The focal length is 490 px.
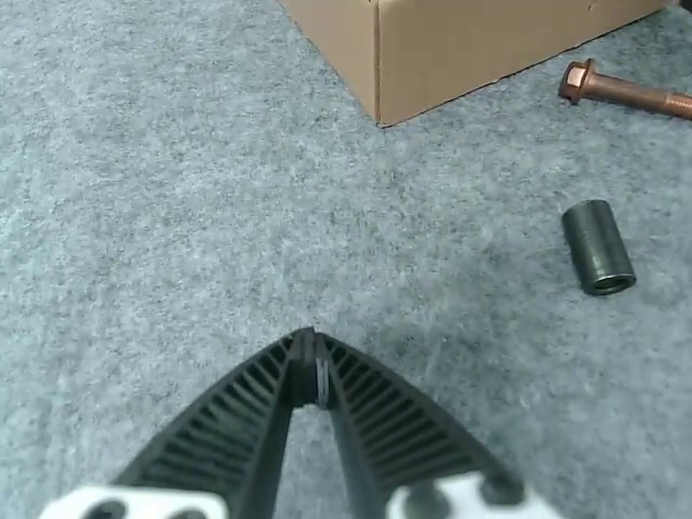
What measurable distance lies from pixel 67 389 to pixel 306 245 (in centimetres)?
10.7

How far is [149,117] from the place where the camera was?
253mm

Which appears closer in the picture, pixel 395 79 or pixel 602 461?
pixel 602 461

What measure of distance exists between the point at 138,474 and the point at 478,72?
22.5 centimetres

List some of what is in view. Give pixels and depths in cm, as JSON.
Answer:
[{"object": "bolt", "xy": [622, 89], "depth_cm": 23.0}, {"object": "box", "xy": [476, 44], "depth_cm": 22.3}, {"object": "sleeve", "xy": [597, 247], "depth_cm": 18.5}]

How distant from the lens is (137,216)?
0.222m

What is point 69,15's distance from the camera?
11.90 inches

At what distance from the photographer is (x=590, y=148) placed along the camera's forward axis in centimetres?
22.7

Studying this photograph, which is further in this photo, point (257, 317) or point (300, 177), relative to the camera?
point (300, 177)

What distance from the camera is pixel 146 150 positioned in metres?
0.242

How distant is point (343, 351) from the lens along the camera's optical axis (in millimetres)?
121

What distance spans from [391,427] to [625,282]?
0.442 ft

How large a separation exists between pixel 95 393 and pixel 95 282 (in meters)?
0.048

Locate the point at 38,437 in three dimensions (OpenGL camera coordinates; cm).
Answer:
(-11.0, -6.4, -17.6)

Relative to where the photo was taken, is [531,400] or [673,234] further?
[673,234]

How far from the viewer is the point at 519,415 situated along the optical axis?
0.560 ft

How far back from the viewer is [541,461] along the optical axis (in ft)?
0.535

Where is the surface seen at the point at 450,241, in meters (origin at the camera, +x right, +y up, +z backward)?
(0.045, 0.008, -0.206)
